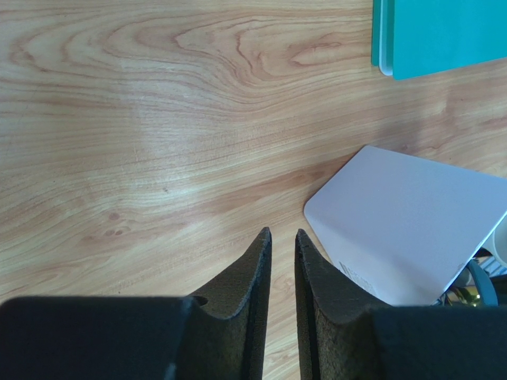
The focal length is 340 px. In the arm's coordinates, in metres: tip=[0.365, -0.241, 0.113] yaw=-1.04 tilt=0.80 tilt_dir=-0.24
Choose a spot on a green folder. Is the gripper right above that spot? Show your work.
Green folder: pixel (435, 36)
Where the gripper would land: (194, 179)
Error right in the picture ≈ 0.213 m
Error up in the picture ≈ 0.099 m
Picture right, in the arm's axes = (cos(yaw), sin(yaw)) = (cos(-1.04), sin(-1.04)) = (0.506, -0.862)
Picture up, in the arm's axes = (-sin(yaw), cos(yaw)) = (0.862, 0.506)
Move = error right × picture right + error up × picture up = 0.213 × (0.506, -0.862) + 0.099 × (0.862, 0.506) = (0.193, -0.134) m
Goal = tip + move = (0.365, -0.241) + (0.193, -0.134) = (0.558, -0.375) m
Distance to move = √(0.193² + (-0.134)²) = 0.235 m
Lined up (within 0.02 m)? 0.235 ≥ 0.02, so no
